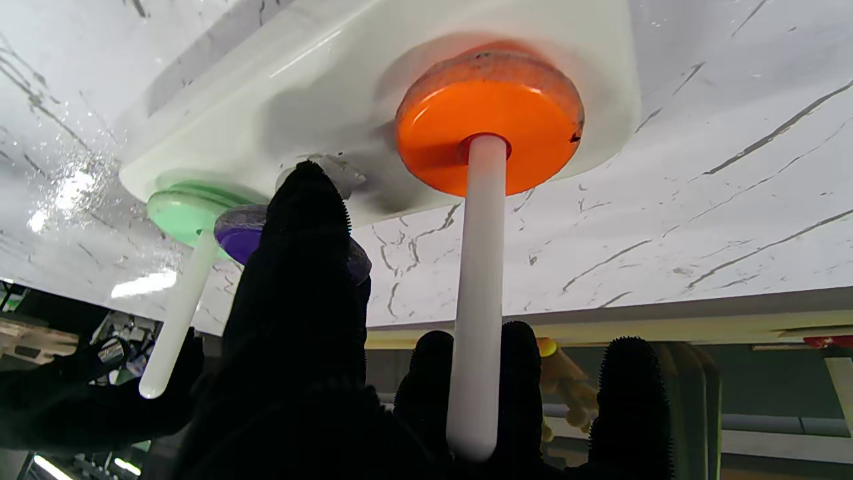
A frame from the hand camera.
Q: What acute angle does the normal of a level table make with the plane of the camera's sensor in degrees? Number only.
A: 27
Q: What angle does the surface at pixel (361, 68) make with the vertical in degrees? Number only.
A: 89
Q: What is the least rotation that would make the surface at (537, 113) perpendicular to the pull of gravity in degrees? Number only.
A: 6
